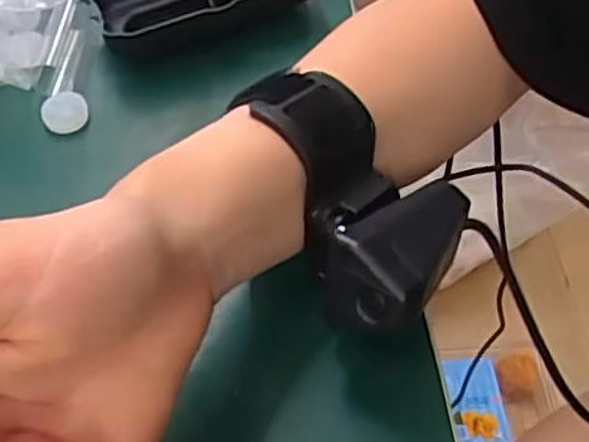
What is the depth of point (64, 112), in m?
0.347
